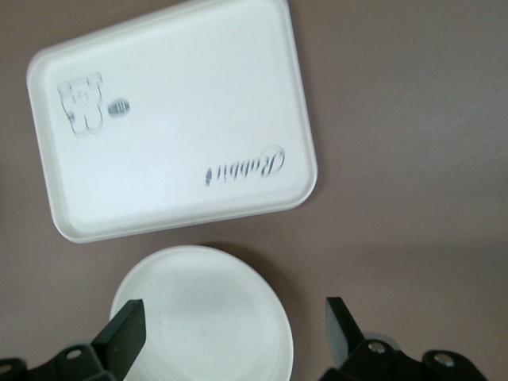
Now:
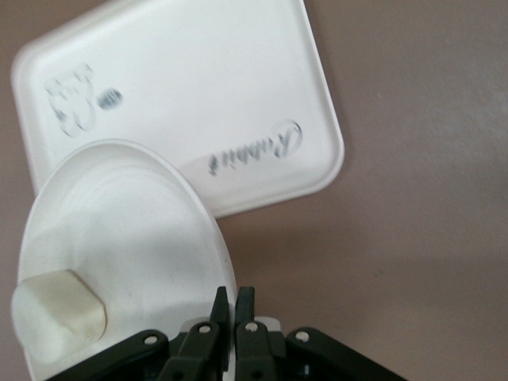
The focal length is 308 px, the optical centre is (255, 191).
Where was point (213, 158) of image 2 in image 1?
[209, 171]
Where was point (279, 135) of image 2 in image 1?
[266, 157]
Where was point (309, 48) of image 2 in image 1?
[296, 87]
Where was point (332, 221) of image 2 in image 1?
[303, 231]
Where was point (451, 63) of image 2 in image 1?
[406, 115]
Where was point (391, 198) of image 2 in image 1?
[351, 218]
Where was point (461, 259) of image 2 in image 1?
[398, 269]
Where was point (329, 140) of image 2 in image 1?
[306, 166]
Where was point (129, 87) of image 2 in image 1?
[137, 100]
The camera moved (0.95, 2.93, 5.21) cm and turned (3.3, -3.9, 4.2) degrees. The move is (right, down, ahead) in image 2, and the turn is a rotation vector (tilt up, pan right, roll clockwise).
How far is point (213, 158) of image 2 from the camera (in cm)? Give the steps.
In image 1: (209, 171)
Lens distortion: small
Corrected for the turn = (209, 171) rotated by (-3.3, 3.9, -4.2) degrees = (230, 191)
Disparity in y = 191 - 158 = 33 px
Pixels from centre = 191 - 191 = 0 px
Depth = (focal length * move down - pixels from centre * move ahead) / disparity = (308 * 2.93 - 0 * 5.21) / 33 = (902.44 - 0) / 33 = 902.44 / 33 = 27.3 cm
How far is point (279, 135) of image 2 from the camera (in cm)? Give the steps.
In image 1: (266, 157)
Lens distortion: small
Corrected for the turn = (266, 157) rotated by (-3.3, 3.9, -4.2) degrees = (285, 173)
Disparity in y = 173 - 135 = 38 px
Pixels from centre = 173 - 191 = -18 px
Depth = (focal length * move down - pixels from centre * move ahead) / disparity = (308 * 2.93 - (-18) * 5.21) / 38 = (902.44 - (-93.78)) / 38 = 996.22 / 38 = 26.2 cm
